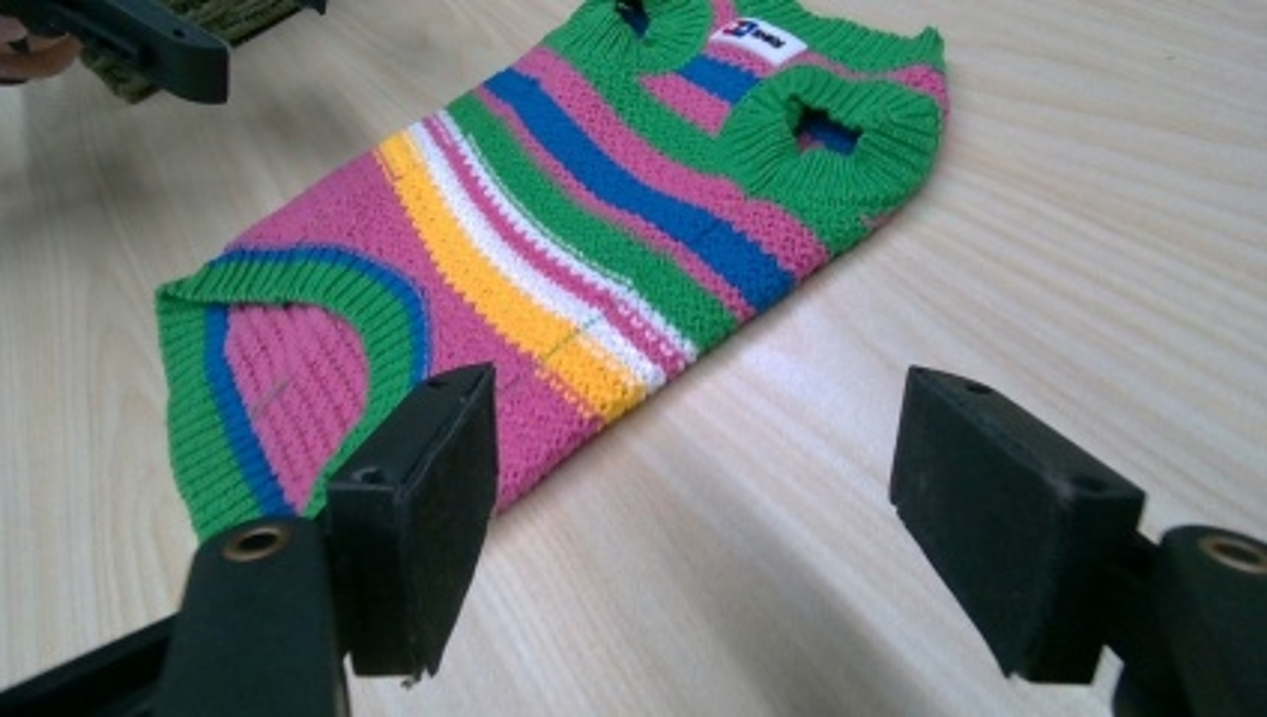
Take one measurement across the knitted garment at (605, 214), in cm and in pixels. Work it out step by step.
Actual size ≈ 25.8 cm
Opposite edges: (186, 496), (875, 33)
Apparent size = √((875 − 186)² + (496 − 33)²) = 830 px
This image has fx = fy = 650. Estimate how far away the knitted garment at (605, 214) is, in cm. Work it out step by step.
Depth = focal length × actual size / apparent size = 650 × 25.8 / 830 = 20.2 cm
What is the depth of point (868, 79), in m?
0.203
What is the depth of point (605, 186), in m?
0.210
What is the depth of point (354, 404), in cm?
19.0
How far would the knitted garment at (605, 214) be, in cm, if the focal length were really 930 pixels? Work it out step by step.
Depth = focal length × actual size / apparent size = 930 × 25.8 / 830 = 28.9 cm
